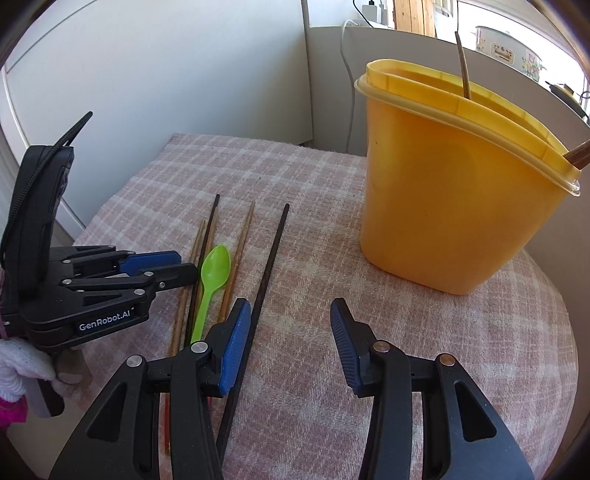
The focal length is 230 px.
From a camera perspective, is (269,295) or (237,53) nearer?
(269,295)

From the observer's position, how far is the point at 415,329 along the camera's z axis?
136mm

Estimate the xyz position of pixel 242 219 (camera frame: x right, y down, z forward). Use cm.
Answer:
(-4.6, -2.5, 21.4)

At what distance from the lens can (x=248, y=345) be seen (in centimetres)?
14.3

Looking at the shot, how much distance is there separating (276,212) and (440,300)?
0.17m

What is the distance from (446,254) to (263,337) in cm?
13.1

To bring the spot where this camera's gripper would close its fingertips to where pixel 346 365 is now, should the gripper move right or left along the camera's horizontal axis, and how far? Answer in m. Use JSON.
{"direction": "right", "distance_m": 0.021}

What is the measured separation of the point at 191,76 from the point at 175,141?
0.13m

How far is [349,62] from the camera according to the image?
30.7 cm

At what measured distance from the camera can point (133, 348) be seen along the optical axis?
0.14 meters

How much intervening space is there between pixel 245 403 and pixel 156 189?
0.28 meters

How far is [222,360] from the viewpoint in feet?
0.23

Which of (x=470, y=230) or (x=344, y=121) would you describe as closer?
(x=470, y=230)

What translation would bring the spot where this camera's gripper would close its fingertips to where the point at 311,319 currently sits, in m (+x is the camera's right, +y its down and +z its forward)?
(0.013, 0.014, 0.021)

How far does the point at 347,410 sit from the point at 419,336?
70mm

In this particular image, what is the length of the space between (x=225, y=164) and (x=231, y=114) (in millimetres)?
204

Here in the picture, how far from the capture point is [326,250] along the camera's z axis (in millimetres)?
184

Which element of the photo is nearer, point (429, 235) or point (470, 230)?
point (470, 230)

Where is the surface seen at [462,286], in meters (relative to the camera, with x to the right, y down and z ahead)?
(0.127, 0.030, 0.131)

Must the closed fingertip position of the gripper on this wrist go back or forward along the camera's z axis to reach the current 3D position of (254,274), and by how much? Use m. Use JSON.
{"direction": "forward", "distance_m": 0.048}

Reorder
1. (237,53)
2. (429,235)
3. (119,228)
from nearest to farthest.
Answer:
(429,235), (119,228), (237,53)

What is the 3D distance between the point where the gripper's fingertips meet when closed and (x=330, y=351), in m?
0.04

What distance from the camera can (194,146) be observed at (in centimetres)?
32.1

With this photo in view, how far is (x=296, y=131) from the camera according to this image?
513 mm

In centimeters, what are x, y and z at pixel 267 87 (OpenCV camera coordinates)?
(-5.0, -33.3, 39.2)

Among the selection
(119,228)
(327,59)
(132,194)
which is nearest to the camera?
(119,228)

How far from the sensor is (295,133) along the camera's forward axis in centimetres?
51.5
